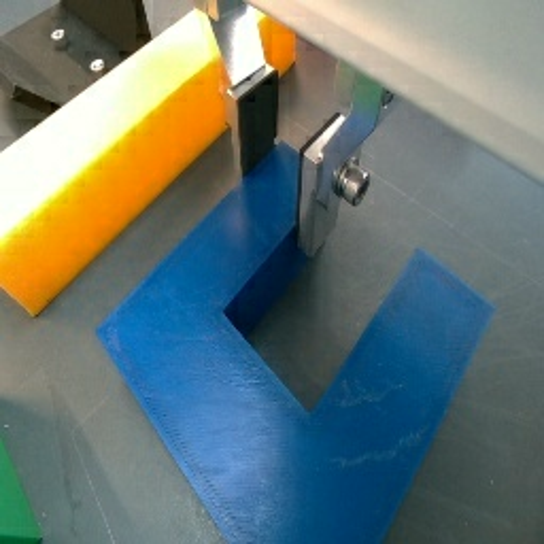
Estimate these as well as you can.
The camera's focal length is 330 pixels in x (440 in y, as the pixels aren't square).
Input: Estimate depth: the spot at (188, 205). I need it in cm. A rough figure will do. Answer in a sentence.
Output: From the lens, the spot at (188, 205) is about 18 centimeters away.
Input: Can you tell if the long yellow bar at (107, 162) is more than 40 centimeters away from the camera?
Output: No.
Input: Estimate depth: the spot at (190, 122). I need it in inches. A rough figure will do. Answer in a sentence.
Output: The distance from the camera to the spot at (190, 122) is 7 inches.
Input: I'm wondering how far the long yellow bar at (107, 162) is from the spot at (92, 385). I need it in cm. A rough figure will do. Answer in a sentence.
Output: The direct distance between the spot at (92, 385) and the long yellow bar at (107, 162) works out to 8 centimeters.
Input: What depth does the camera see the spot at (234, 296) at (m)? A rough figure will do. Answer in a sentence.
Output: From the lens, the spot at (234, 296) is about 0.13 meters away.
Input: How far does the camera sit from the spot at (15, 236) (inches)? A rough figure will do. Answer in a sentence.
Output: The depth of the spot at (15, 236) is 5 inches.
